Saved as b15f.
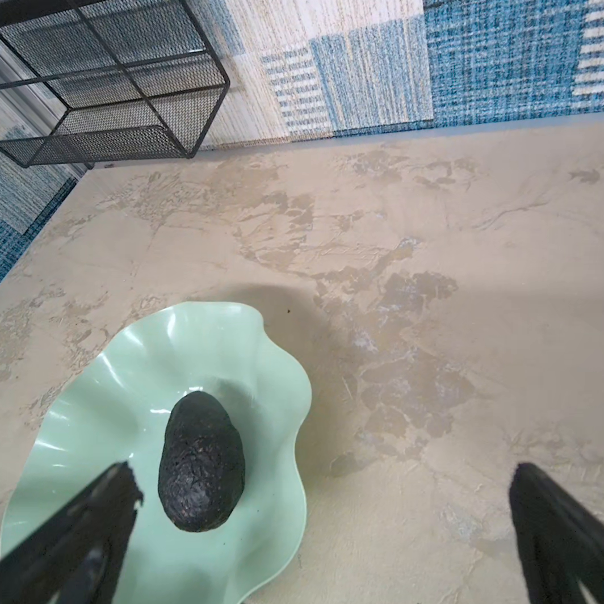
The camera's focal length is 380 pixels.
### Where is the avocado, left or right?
left

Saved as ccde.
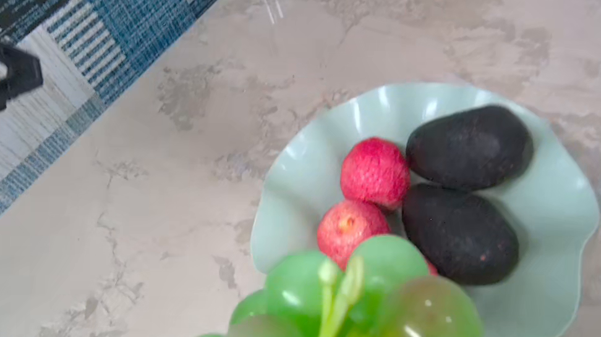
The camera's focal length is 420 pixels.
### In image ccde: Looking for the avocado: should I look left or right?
right

